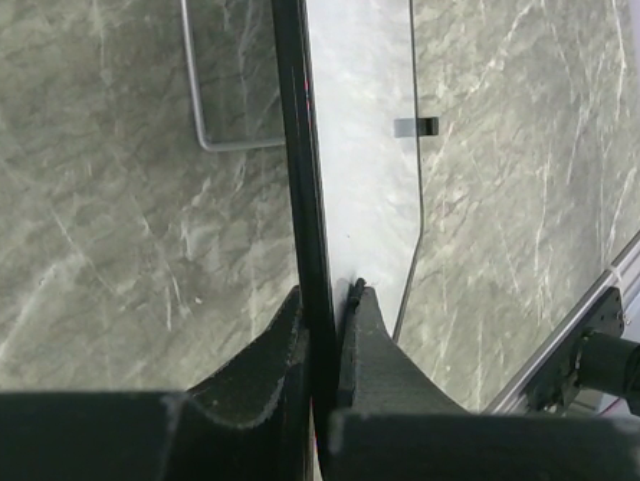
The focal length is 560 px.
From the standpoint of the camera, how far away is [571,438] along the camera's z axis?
0.030 metres

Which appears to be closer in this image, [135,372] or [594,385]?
[135,372]

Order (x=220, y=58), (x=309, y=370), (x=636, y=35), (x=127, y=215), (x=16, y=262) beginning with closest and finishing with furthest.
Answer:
(x=309, y=370) → (x=16, y=262) → (x=127, y=215) → (x=220, y=58) → (x=636, y=35)

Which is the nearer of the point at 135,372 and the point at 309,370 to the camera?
the point at 309,370

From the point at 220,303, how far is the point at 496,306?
0.284 m

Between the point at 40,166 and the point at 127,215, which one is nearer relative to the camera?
the point at 40,166

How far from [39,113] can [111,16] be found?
0.059 metres

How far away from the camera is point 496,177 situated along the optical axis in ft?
1.605

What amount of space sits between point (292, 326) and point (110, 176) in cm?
21.0

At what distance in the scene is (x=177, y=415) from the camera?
3.8 centimetres

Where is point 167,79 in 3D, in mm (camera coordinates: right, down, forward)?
(-80, -85, 301)

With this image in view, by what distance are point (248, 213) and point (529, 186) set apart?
1.006 feet

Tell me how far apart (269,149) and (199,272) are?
0.279 ft

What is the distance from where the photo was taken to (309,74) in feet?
0.361

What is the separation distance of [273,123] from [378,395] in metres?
0.284

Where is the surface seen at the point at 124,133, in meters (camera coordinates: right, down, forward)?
(-0.099, -0.054, 0.291)

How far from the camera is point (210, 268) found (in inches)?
13.00

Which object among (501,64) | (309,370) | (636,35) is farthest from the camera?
(636,35)

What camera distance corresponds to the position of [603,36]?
0.580 metres

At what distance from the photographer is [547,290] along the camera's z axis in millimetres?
568

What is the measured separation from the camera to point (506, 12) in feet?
1.547

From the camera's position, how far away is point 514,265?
52.4 cm

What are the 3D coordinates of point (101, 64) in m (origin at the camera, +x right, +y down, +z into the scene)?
(-0.107, -0.086, 0.280)
